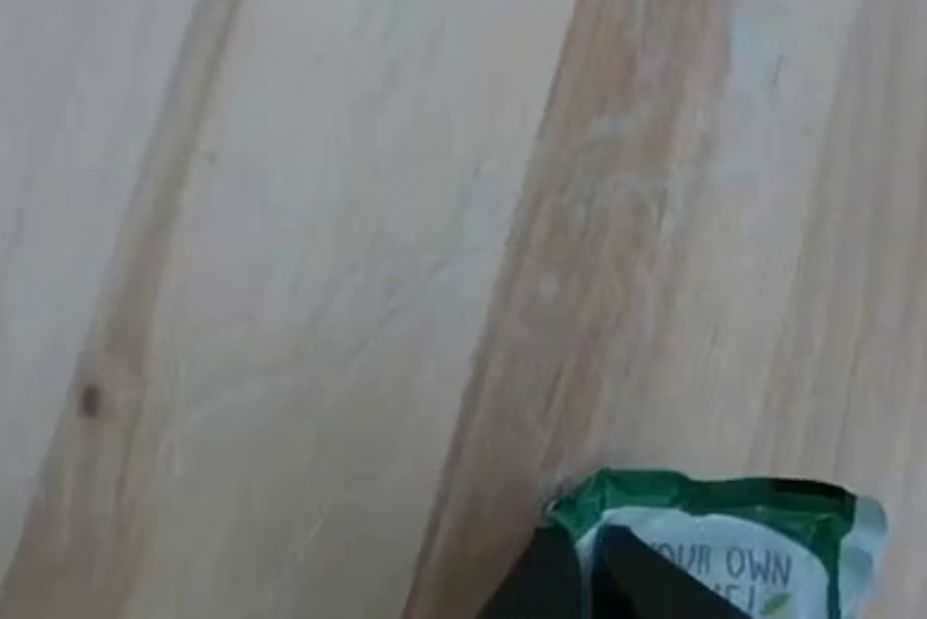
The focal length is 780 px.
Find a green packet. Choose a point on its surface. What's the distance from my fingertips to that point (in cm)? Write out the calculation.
Where the fingertips would meet: pixel (575, 551), depth ≈ 11.0 cm
Green packet: pixel (775, 538), depth ≈ 9.9 cm
Forward = object depth − fingertip depth = 9.9 − 11.0 = -1.1 cm
Right of the fingertips ≈ 2.5 cm
Down from the fingertips ≈ -0.3 cm
Distance = √(forward² + right² + down²) = √((-1.1)² + 2.5² + (-0.3)²) = 2.7 cm
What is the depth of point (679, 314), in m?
0.102
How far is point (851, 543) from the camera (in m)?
0.101
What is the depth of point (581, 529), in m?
0.096
